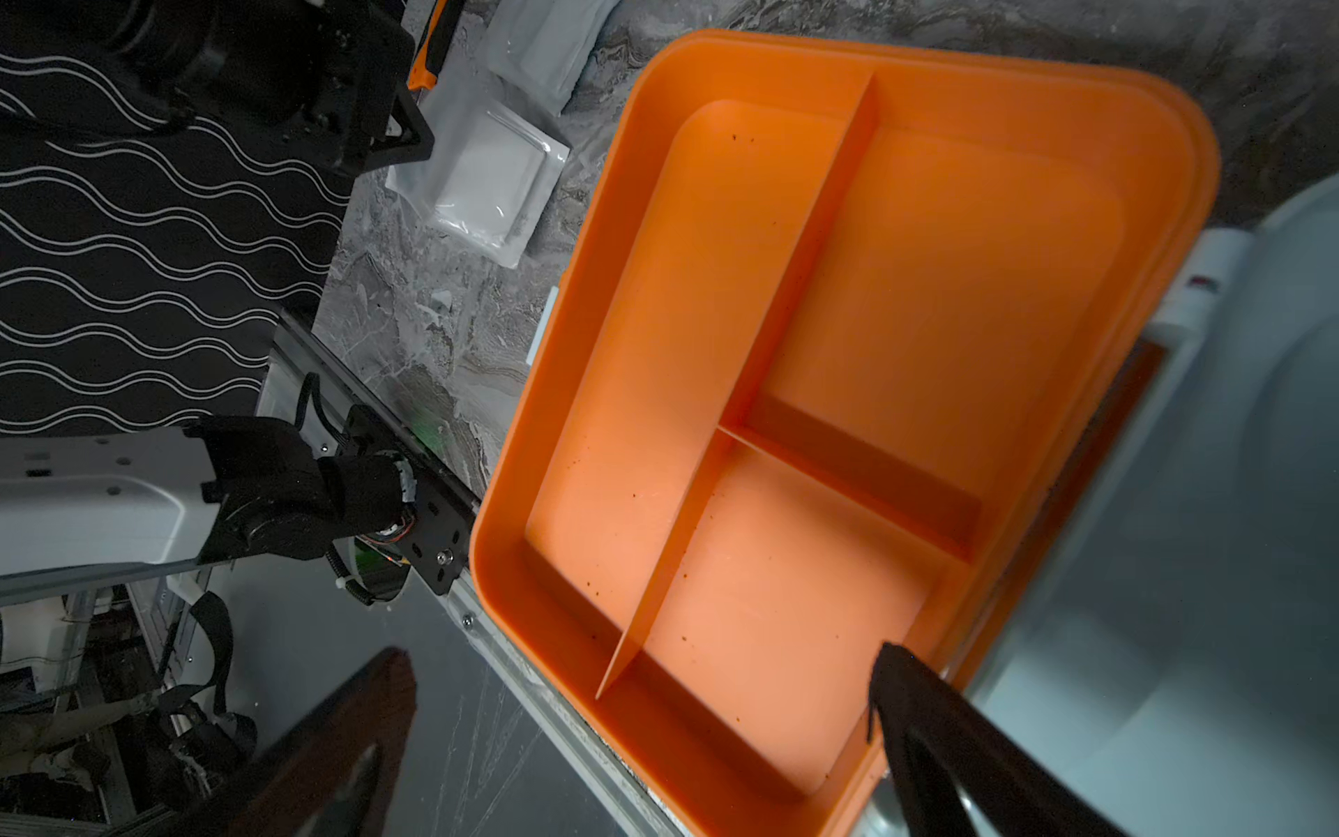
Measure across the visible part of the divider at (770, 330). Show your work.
Actual size ≈ 20.5 cm
Opposite edges: (616, 680), (876, 93)
Size in pixels = √((876 - 616)² + (680 - 93)²) = 642 px
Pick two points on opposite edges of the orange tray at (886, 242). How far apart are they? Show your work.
Actual size ≈ 16.4 cm
Opposite edges: (574, 254), (1033, 516)
Size in pixels = √((1033 - 574)² + (516 - 254)²) = 529 px
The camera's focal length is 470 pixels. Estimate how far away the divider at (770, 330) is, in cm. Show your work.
Depth = focal length · actual size / size in pixels = 470 · 20.5 / 642 = 15.0 cm
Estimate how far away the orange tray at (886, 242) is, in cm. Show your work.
Depth = focal length · actual size / size in pixels = 470 · 16.4 / 529 = 14.6 cm
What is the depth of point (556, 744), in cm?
33.1
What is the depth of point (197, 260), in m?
0.486
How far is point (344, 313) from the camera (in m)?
0.491
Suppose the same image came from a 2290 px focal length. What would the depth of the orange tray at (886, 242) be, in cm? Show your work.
Depth = focal length · actual size / size in pixels = 2290 · 16.4 / 529 = 71.0 cm
